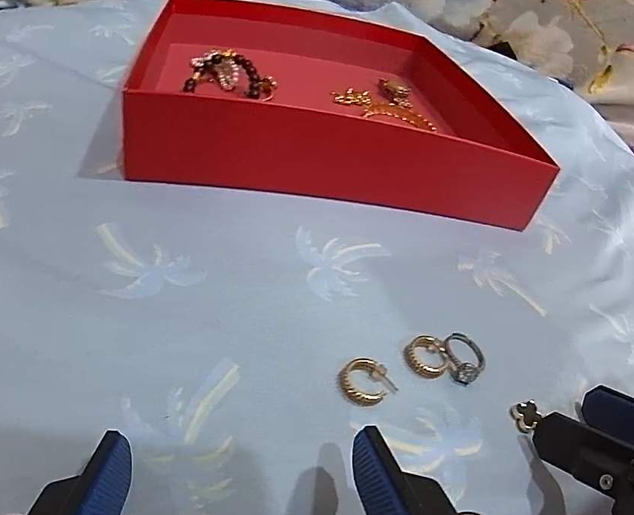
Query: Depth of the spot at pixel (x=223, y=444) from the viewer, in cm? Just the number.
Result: 12.7
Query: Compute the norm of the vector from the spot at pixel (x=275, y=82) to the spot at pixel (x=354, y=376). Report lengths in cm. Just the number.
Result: 26.4
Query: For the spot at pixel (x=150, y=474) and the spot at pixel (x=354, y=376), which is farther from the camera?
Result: spot at pixel (x=354, y=376)
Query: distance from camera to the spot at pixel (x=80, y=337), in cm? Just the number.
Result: 14.0
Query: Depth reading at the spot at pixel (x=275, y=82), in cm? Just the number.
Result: 34.8
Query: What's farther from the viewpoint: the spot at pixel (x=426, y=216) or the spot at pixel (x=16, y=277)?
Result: spot at pixel (x=426, y=216)
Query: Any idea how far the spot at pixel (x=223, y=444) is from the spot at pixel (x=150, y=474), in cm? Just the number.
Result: 2.4
